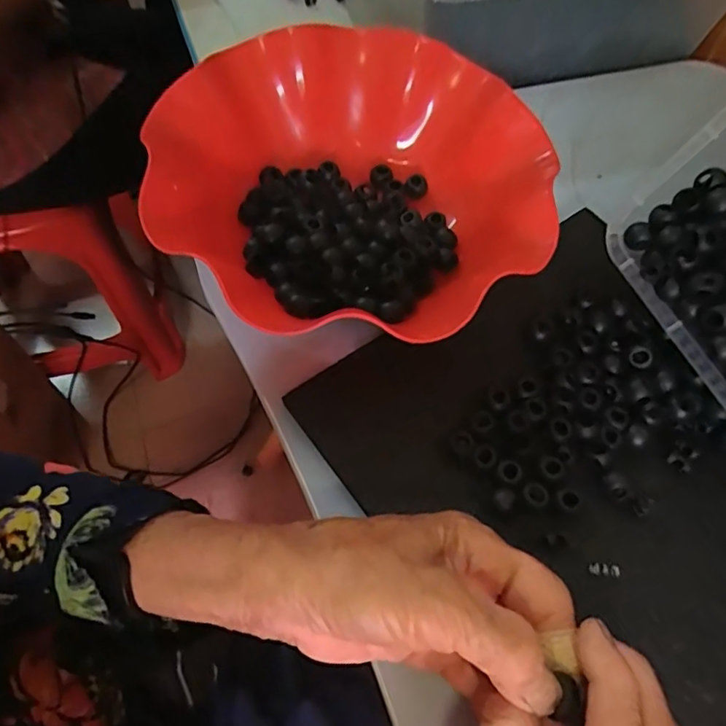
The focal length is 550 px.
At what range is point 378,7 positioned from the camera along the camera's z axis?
61.3 centimetres

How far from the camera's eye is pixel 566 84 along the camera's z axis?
0.46 m

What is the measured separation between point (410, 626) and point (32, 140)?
0.59 m

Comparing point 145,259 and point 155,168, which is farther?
point 145,259

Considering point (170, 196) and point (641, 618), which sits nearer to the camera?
point (641, 618)

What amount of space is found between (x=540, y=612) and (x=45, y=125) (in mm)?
601

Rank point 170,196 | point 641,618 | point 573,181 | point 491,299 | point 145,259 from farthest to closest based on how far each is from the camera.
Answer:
point 145,259 → point 573,181 → point 491,299 → point 170,196 → point 641,618

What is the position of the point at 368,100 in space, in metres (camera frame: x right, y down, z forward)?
(0.004, -0.178, 0.376)

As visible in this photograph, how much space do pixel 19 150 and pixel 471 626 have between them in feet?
1.98

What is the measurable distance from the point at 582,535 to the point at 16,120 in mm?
592

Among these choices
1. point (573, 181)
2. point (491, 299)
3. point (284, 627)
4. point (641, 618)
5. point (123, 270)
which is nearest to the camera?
point (284, 627)

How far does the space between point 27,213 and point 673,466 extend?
27.61 inches

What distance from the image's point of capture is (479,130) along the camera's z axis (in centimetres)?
34.8

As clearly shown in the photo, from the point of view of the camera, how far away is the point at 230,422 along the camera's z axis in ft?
3.45

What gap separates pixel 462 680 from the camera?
234mm

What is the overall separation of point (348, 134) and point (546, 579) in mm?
296

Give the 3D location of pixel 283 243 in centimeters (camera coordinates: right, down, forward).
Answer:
(-4.6, -6.9, 32.1)

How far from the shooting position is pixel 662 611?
261 mm

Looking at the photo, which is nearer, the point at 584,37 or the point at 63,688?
the point at 63,688

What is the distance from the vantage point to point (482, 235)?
0.34 m

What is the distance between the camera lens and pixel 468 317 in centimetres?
26.6

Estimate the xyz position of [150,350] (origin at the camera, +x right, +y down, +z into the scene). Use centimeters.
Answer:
(-36.1, -2.2, 94.3)

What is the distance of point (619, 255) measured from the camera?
31.5 centimetres
